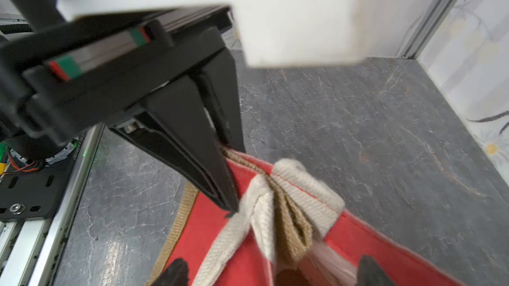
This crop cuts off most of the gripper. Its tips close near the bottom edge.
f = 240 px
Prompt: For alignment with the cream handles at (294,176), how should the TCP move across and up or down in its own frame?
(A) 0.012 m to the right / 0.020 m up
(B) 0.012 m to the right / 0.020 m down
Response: (A)

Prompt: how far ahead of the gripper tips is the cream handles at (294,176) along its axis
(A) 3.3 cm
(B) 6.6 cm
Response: (A)

